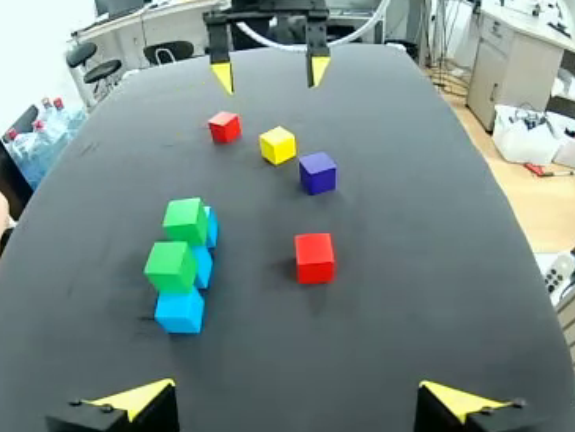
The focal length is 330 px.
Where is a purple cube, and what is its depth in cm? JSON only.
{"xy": [317, 167], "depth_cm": 33.2}
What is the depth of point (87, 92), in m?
2.17
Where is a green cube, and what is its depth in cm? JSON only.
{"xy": [170, 270], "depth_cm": 23.4}
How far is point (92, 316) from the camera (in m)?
0.28
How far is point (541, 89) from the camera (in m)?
1.38
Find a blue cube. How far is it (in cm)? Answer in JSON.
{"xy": [180, 312], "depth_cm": 24.6}
